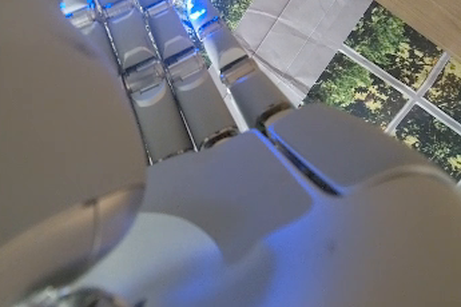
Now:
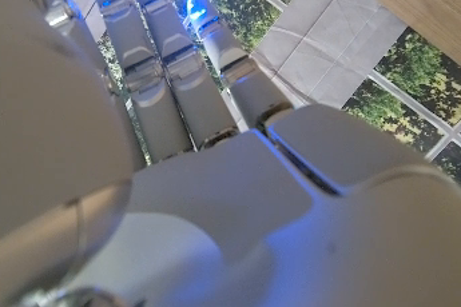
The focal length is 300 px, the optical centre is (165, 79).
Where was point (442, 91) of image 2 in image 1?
[406, 59]
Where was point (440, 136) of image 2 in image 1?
[405, 101]
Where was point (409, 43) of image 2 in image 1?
[375, 16]
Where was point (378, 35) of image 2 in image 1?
[347, 10]
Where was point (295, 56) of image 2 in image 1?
[271, 36]
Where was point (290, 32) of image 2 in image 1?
[265, 13]
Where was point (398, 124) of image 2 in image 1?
[368, 93]
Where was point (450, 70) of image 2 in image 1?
[413, 38]
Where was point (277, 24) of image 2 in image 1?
[252, 7]
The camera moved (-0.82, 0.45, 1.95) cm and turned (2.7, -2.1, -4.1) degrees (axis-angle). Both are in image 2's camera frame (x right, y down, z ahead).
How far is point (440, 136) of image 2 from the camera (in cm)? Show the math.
Match in image 1: (405, 101)
Lens distortion: small
Without the rotation = (405, 101) rotated by (-2.7, 2.1, 4.1) degrees = (422, 134)
Parallax in x = 422 - 440 = -18 px
Pixels from centre = 422 - 165 = 257 px
Depth = (focal length * move right - pixels from centre * move ahead) / parallax = (300 * (-0.82) - 257 * 1.95) / (-18) = (-246 - 501.15) / (-18) = -747.15 / (-18) = 41.5 cm
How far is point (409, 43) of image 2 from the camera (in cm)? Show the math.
Match in image 1: (375, 16)
Lens distortion: small, but non-square pixels can throw off triangulation
Depth by eye ≈ 43.2 cm
